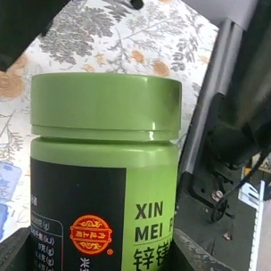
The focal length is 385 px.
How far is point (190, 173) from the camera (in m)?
0.497
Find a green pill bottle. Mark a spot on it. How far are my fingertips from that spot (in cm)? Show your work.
Where the fingertips would meet: at (99, 238), depth ≈ 14.9 cm
Green pill bottle: at (104, 239), depth ≈ 11.2 cm
Forward = object depth - fingertip depth = 11.2 - 14.9 = -3.7 cm
Right of the fingertips ≈ 0.2 cm
Down from the fingertips ≈ -0.4 cm
Distance = √(forward² + right² + down²) = √((-3.7)² + 0.2² + (-0.4)²) = 3.7 cm
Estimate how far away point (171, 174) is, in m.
0.119
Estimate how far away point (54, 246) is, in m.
0.117
